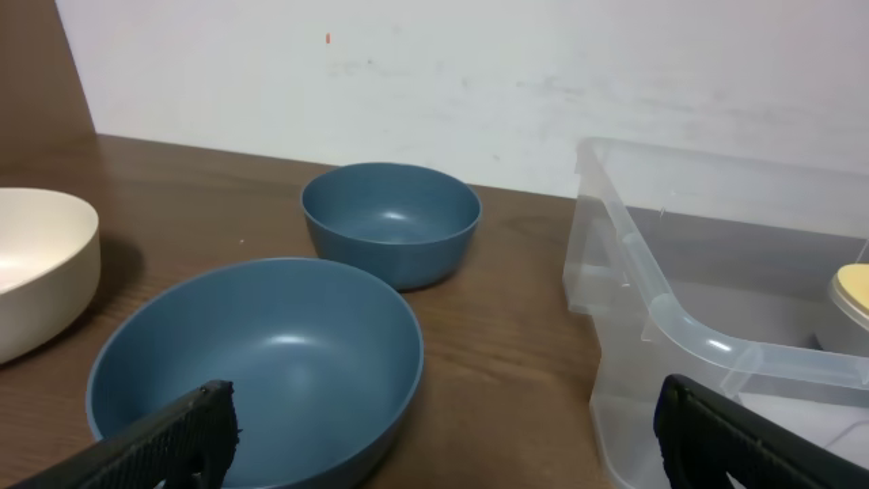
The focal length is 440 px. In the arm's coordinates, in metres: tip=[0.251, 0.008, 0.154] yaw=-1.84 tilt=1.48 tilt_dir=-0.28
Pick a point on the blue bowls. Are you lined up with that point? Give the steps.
Blue bowls: pixel (260, 359)
Where the gripper would land if lowered vertically: below the picture
Offset right in the picture ≈ -0.101 m
Offset up in the picture ≈ 0.151 m
Picture right, in the arm's axes = (cos(yaw), sin(yaw)) = (cos(-1.84), sin(-1.84)) = (-0.266, -0.964)
Picture up, in the arm's axes = (-sin(yaw), cos(yaw)) = (0.964, -0.266)
Move = offset right × picture right + offset up × picture up = -0.101 × (-0.266, -0.964) + 0.151 × (0.964, -0.266) = (0.172, 0.057) m
Target = tip + move = (0.251, 0.008) + (0.172, 0.057) = (0.423, 0.065) m
Distance to move = √(0.172² + 0.057²) = 0.181 m
Lined up (within 0.02 m)? 0.181 ≥ 0.02, so no
